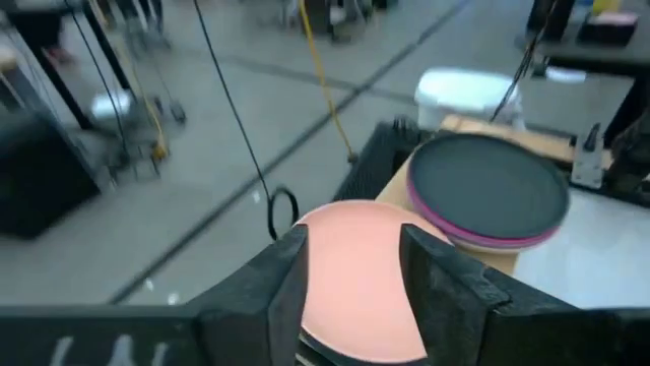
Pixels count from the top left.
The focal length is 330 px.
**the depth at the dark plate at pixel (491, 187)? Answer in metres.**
Its depth is about 0.421 m.

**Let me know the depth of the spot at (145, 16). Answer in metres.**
That's 3.586 m.

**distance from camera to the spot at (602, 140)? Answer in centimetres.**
72.3 cm or so.

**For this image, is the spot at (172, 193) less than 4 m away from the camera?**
Yes

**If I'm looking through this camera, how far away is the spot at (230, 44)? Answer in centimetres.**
I'd estimate 387.6 cm.

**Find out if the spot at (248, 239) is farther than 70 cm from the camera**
Yes

